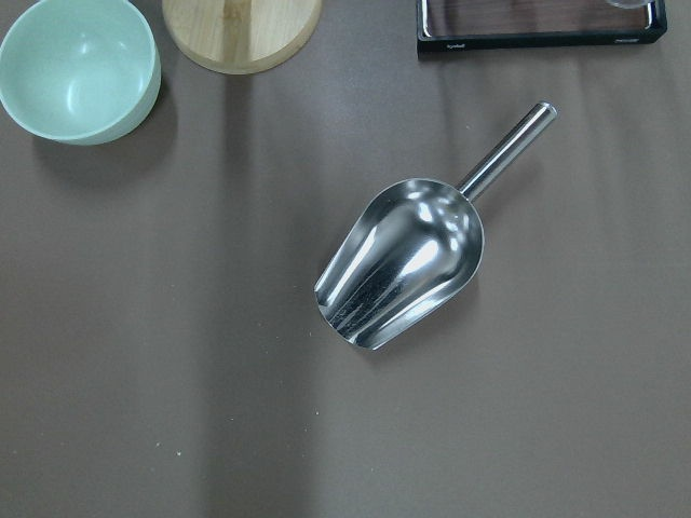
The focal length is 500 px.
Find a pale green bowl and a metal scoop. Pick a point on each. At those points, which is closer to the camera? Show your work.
Pale green bowl: at (80, 64), depth ~ 44.9 cm
Metal scoop: at (411, 253), depth ~ 39.5 cm
Compare the depths: 39.5 < 44.9
Answer: metal scoop
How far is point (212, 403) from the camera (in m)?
0.41
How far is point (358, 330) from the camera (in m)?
0.40
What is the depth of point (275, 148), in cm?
44.0
